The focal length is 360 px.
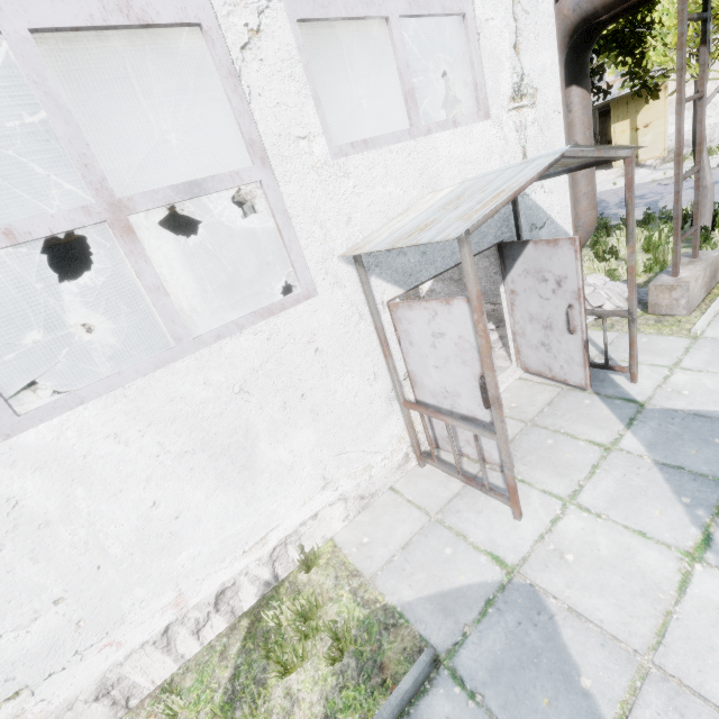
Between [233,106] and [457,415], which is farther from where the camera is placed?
[457,415]

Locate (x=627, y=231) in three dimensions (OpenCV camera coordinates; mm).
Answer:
(3226, -1535, 4328)

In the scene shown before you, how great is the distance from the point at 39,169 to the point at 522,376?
13572mm

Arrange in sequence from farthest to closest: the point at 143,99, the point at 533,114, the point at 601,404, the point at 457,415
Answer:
the point at 143,99, the point at 533,114, the point at 601,404, the point at 457,415

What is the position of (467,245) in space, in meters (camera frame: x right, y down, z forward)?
(0.81, -0.85, 2.68)

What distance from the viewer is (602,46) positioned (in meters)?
9.02

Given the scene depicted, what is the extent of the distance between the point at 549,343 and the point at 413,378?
2314 mm

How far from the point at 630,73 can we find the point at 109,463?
13.3 metres

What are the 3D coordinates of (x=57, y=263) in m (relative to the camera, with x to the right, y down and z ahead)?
(-13.66, -4.35, 16.28)

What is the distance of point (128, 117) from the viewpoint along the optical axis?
8805mm

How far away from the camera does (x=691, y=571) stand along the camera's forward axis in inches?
114

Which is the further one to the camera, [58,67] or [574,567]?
[58,67]

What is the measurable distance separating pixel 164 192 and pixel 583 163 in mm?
4634

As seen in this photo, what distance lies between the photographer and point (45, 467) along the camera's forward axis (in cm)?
268

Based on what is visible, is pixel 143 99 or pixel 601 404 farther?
pixel 143 99

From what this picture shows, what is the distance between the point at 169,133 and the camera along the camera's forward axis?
35.1ft

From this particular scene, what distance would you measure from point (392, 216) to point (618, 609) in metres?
4.19

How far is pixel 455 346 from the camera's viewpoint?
12.9ft

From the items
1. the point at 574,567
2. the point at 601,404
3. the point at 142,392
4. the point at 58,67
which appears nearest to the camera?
the point at 142,392

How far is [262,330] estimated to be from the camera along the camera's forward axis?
347 cm

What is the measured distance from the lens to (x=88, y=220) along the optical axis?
2637 mm

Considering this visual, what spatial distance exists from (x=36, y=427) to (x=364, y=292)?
120 inches

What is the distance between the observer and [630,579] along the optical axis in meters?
2.98
